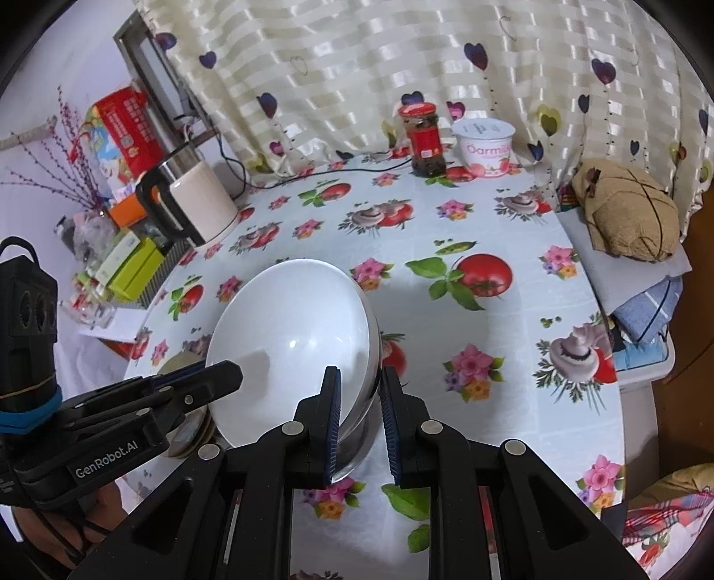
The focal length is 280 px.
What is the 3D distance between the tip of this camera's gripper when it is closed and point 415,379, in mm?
134

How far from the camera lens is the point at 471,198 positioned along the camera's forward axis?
1.253 ft

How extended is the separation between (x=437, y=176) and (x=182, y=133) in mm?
735

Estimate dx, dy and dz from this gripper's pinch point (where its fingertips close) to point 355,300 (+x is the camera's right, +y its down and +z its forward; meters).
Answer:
(-0.001, -0.038, 0.010)

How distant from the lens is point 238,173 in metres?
0.63

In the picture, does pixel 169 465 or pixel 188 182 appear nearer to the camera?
pixel 169 465

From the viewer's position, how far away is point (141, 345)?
432 millimetres

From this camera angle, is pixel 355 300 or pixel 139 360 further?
pixel 139 360

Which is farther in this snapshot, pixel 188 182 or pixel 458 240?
pixel 188 182

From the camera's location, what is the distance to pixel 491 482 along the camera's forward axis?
0.201ft

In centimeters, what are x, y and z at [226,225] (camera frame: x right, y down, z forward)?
(-29.3, -17.6, 55.3)

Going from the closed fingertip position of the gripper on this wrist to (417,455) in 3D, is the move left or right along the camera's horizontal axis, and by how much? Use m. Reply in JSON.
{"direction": "right", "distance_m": 0.017}

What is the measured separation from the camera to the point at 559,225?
28.8 cm

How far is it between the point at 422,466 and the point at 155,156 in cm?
87.5

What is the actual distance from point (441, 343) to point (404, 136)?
1.591ft

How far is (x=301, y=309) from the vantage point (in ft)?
0.56

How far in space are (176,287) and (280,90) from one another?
0.47 m

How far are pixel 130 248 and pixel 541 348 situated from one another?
0.78m

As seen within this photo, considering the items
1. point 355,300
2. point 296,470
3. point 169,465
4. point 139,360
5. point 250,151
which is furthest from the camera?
point 250,151

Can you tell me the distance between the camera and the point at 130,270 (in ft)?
1.61

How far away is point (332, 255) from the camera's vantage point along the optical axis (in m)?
0.39

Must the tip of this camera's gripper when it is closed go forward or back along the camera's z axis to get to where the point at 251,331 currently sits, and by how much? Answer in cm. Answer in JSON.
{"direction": "forward", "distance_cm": 4.2}

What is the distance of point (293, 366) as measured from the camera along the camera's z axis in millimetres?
176

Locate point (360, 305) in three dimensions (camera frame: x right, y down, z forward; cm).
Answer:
(0.2, 0.1, 13.4)

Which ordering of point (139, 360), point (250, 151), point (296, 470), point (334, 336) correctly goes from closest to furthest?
point (296, 470) → point (334, 336) → point (139, 360) → point (250, 151)

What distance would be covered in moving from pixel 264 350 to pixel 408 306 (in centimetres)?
17.3

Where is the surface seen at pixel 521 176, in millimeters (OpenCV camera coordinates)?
(290, -222, 380)
